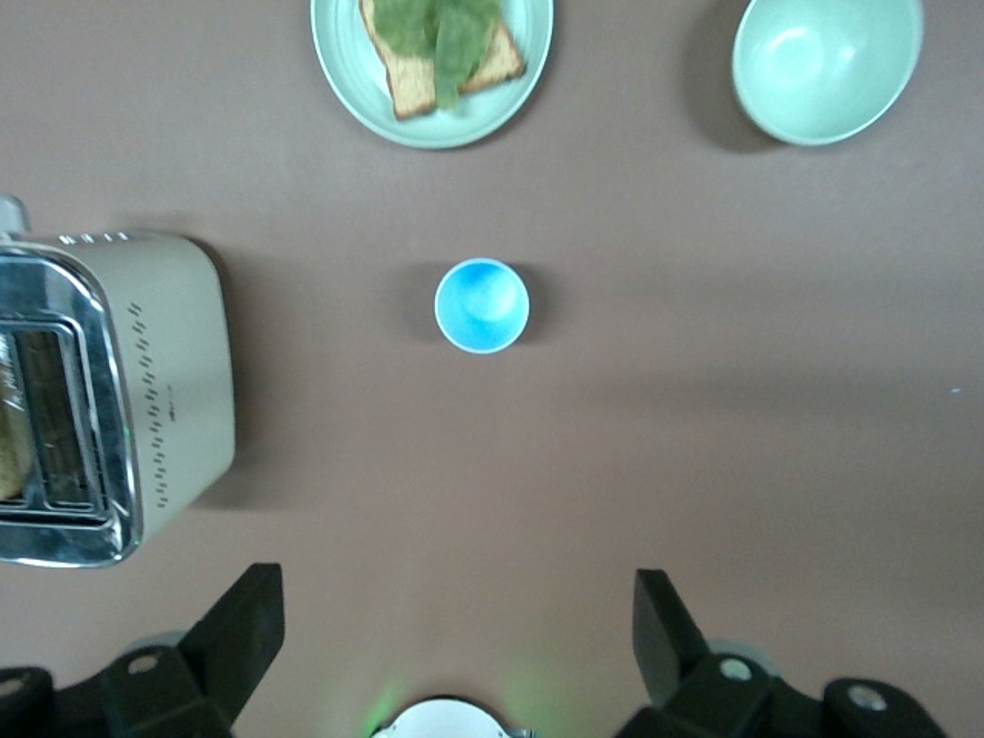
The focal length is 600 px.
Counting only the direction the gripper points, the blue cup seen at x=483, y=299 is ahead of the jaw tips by 40 centimeters.
